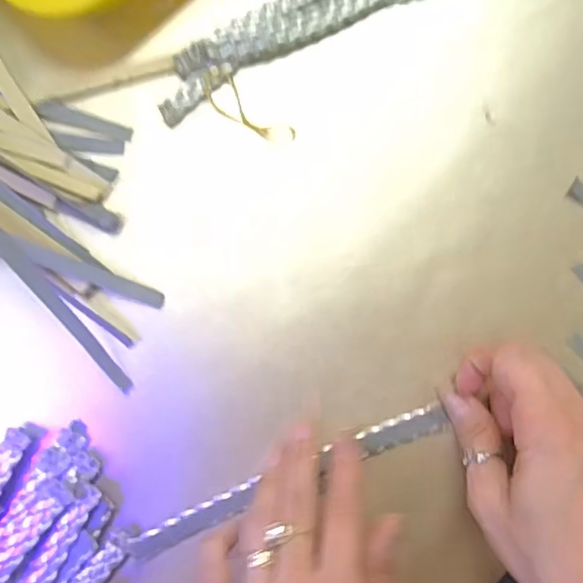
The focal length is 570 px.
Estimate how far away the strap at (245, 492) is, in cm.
29.2
